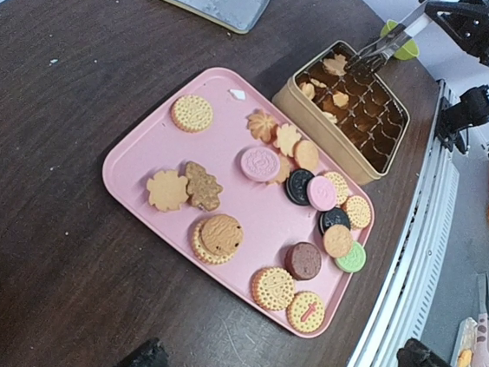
Prompt: An instruction says 'move ___ from the tan swirl cookie @ 166,187 to reach the black cookie @ 296,183' in the camera's view. Which word would make it wrong, right or left?
(A) left (B) right
Response: A

Prompt: To tow the tan swirl cookie @ 166,187 further from the centre of the photo, which side of it should the rope be tied to, right or left?
(A) right (B) left
Response: B

